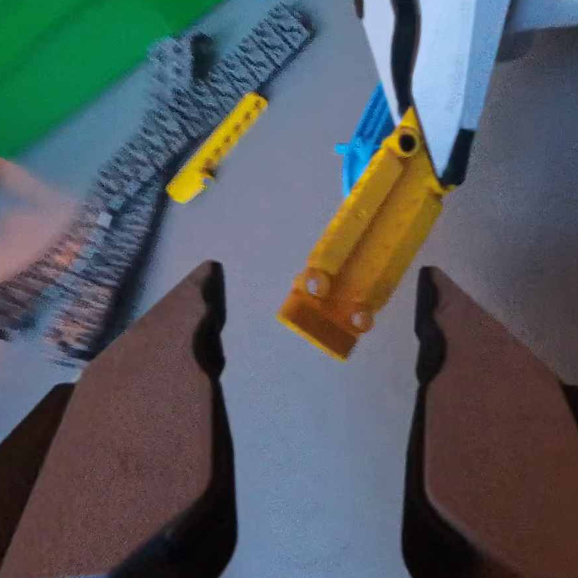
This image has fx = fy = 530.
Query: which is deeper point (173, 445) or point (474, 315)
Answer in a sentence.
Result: Checking point (173, 445) against point (474, 315), the farther from the camera turns out to be point (474, 315).
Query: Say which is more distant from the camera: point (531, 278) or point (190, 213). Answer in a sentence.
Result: Between point (531, 278) and point (190, 213), the object deeper in the scene is point (190, 213).
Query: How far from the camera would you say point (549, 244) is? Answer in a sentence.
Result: From the lens, point (549, 244) is about 17.7 centimeters away.
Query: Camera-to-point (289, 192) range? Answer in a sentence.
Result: Measured from the camera, point (289, 192) is 25.7 centimeters away.
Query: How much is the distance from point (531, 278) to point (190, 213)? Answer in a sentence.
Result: Point (531, 278) and point (190, 213) are 18.0 centimeters apart.
